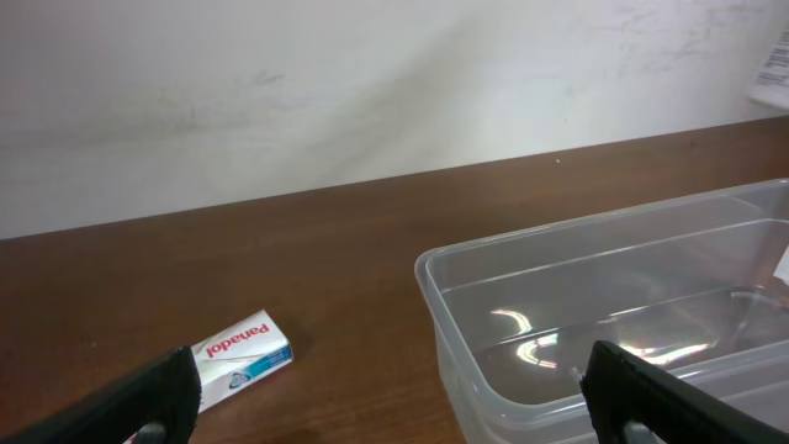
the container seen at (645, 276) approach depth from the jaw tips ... 199 mm
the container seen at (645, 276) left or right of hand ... right
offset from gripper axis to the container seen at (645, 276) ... right: 202 mm; down: 108 mm
